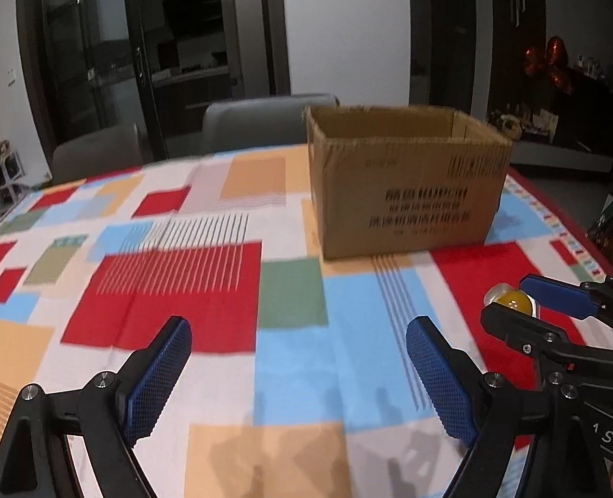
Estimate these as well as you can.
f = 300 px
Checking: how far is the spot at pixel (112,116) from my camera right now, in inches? 50.8 inches
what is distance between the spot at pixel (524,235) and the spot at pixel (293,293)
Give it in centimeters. 36.4 centimeters
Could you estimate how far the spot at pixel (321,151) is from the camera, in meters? 0.270 meters
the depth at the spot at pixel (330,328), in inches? 11.1 inches
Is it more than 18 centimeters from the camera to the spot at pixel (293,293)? Yes
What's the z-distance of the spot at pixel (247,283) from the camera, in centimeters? 33.3 centimeters
